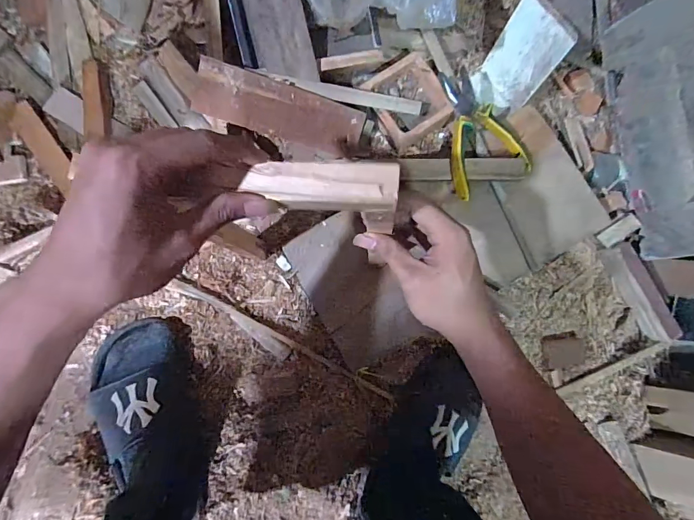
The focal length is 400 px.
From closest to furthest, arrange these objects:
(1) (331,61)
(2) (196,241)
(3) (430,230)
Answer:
1. (2) (196,241)
2. (3) (430,230)
3. (1) (331,61)

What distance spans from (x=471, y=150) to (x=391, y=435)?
15.93 inches

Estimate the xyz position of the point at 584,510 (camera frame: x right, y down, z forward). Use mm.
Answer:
(175, 185, 292)

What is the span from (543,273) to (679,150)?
0.756 feet

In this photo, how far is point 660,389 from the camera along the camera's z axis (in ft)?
1.794

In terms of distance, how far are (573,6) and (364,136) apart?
41.6 centimetres

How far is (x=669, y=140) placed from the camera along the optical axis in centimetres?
53.1

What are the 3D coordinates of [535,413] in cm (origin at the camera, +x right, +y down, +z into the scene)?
(15.1, 12.4, 31.8)

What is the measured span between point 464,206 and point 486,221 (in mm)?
36

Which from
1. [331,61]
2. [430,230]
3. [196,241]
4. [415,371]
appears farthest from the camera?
[415,371]

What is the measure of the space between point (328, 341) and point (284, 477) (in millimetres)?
184

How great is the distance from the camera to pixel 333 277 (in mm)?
524

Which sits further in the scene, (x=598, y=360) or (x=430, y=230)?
(x=598, y=360)

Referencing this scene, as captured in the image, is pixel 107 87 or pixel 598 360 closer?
pixel 107 87

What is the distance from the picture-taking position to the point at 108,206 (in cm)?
20.5

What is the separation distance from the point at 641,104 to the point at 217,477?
30.66 inches

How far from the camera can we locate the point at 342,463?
529 mm

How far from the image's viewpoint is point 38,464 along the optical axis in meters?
0.486

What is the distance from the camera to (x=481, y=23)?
58.9cm

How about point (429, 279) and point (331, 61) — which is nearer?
point (429, 279)

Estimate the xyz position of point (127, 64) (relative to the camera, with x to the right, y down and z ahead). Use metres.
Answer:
(-0.284, -0.253, 0.511)

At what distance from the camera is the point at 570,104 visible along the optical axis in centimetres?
60.7

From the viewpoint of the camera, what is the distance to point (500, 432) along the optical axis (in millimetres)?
332
